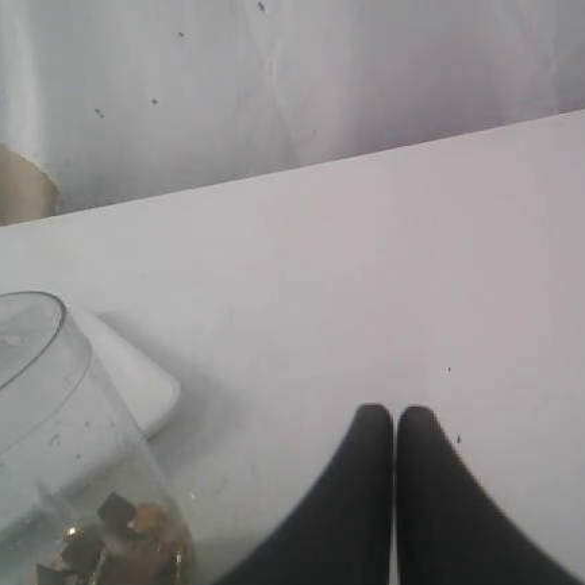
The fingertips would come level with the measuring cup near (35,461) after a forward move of 0.113 m.
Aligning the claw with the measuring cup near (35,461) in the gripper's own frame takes 0.130 m left and 0.071 m down.
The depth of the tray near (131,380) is 0.504 m.
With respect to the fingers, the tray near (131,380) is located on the left.
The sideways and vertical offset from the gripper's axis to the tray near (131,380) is 0.188 m left and 0.162 m down.
